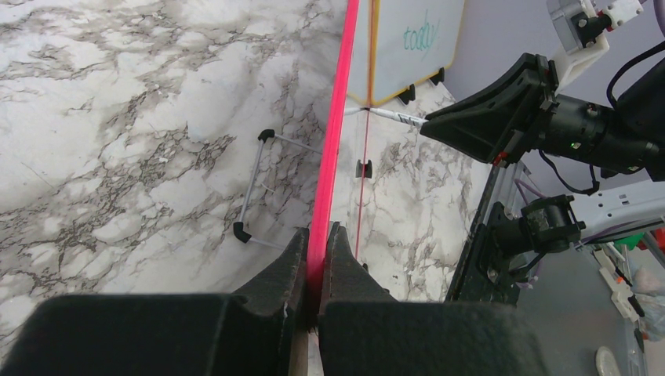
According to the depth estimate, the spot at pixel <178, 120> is 0.380 metres from the camera.
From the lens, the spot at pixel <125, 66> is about 0.369 metres away.
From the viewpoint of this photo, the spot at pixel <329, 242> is 0.124 metres away.
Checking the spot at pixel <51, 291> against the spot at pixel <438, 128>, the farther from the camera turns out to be the spot at pixel <438, 128>.
